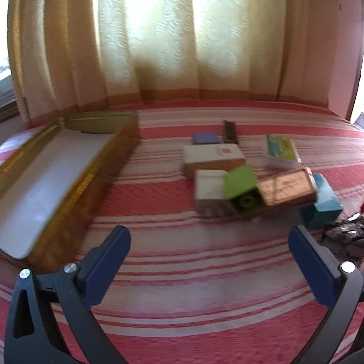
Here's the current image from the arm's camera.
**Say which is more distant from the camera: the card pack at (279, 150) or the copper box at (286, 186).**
card pack

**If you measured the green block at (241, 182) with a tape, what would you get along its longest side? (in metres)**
0.046

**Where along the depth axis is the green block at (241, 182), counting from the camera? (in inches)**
6.8

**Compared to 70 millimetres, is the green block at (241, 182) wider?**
no

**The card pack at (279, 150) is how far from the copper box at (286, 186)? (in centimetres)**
11.2

